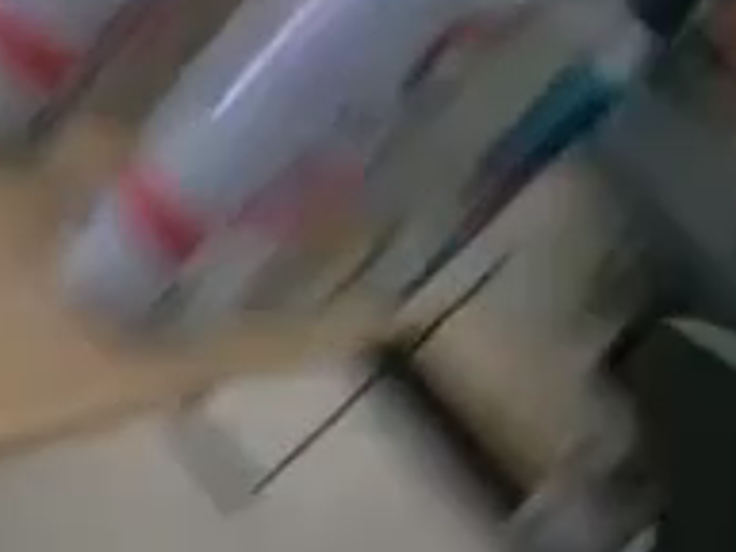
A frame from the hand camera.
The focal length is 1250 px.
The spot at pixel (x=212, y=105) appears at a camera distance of 0.349 meters.
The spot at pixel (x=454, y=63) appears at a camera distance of 0.347 meters.
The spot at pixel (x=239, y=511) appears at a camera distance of 0.644 meters.
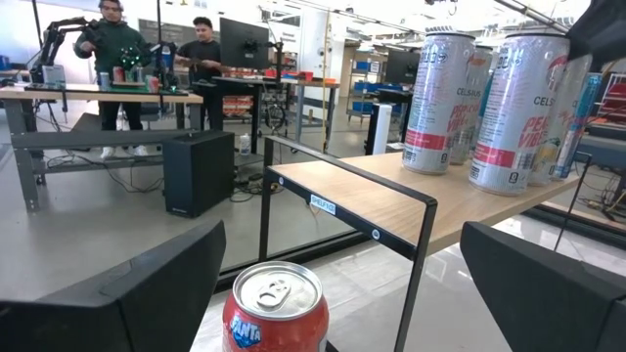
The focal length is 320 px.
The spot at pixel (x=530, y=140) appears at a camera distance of 0.315 meters.
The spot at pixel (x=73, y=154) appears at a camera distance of 2.630 meters.
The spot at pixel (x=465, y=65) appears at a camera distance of 0.347 meters.
